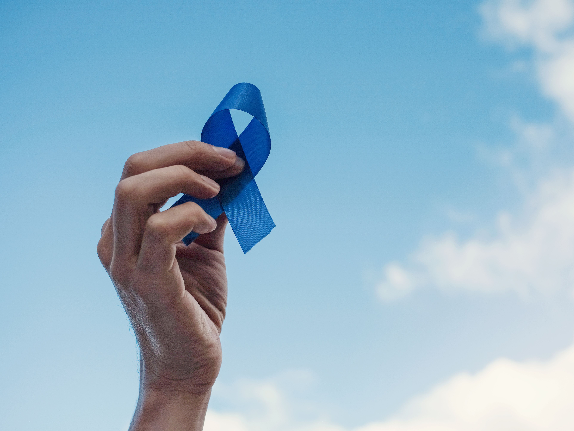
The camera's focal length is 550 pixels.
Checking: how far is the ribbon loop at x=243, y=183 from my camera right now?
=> Maybe 25.5 cm.
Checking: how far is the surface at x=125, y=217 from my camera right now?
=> Maybe 20.7 cm.
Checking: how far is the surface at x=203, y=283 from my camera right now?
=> Maybe 28.5 cm.
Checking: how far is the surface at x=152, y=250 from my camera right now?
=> Maybe 20.8 cm.
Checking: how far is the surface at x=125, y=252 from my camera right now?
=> Maybe 21.4 cm.
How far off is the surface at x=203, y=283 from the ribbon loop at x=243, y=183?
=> 6.3 cm
